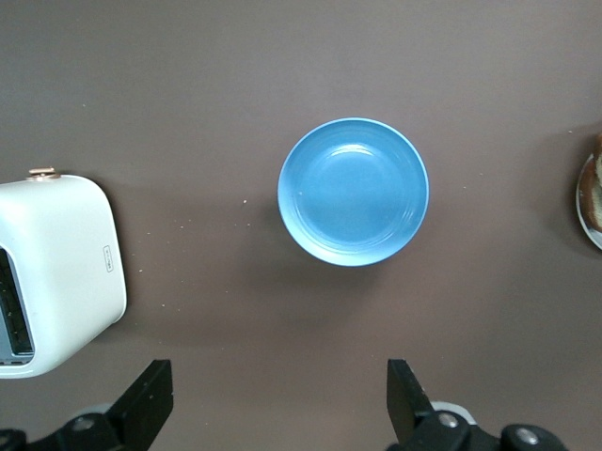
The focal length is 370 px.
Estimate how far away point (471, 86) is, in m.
0.46
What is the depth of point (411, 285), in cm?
53.3
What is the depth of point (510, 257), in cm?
51.3
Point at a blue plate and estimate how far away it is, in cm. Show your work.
Pixel: (354, 180)
Edge pixels: (277, 192), (428, 192)
Size in pixels = 428 - 277 = 151 px
Actual size ≈ 19.8 cm
Distance from the camera = focal length · actual size / size in pixels = 370 · 19.8 / 151 = 48.5 cm
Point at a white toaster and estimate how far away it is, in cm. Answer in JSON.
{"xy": [61, 268], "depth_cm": 42.2}
